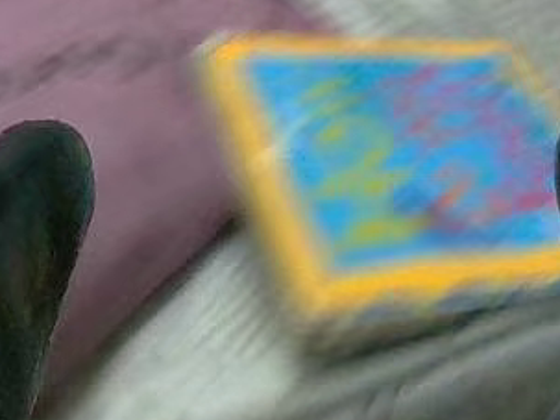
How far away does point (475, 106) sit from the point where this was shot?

14.5 inches

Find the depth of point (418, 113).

13.9 inches

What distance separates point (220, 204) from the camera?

11.7 inches

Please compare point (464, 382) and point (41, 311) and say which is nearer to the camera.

Point (41, 311)

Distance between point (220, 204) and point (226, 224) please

0.5 inches

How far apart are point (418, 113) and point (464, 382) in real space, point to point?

5.1 inches

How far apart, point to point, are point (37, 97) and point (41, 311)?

8.1 inches

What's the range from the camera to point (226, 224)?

12.1 inches

